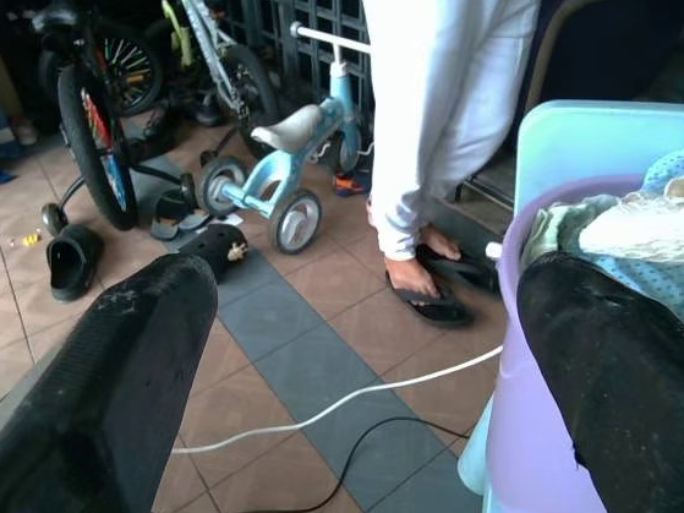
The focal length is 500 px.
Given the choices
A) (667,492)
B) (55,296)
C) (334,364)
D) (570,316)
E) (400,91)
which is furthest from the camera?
(55,296)

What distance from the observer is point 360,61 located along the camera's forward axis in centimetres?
146.0

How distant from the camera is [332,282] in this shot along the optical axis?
121.6 cm

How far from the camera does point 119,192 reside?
53.38 inches

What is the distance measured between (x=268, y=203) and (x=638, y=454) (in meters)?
1.245

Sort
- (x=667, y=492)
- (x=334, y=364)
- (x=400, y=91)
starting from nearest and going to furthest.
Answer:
(x=667, y=492), (x=400, y=91), (x=334, y=364)

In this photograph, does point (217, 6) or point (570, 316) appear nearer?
point (570, 316)

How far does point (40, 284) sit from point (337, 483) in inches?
35.43

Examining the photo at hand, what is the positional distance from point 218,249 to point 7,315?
0.521 m

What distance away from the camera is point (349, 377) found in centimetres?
101.9

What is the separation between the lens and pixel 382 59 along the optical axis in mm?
868

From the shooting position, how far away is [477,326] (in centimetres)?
109.8

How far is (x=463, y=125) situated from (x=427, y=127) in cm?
9.6

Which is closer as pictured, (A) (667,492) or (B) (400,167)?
(A) (667,492)

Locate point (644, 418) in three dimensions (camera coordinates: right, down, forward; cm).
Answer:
(4.0, 2.2, 6.6)

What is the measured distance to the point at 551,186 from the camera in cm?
52.4

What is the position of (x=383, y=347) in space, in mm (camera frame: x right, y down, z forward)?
(90, 196, 1071)

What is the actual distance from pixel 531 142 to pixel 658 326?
19.03 inches

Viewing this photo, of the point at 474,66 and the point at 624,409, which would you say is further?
the point at 474,66

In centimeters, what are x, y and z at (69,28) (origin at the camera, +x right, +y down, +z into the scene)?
(-71.1, -59.3, 127.5)

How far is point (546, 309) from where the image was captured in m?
0.090

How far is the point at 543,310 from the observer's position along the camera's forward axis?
0.091m

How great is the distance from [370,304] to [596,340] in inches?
42.83
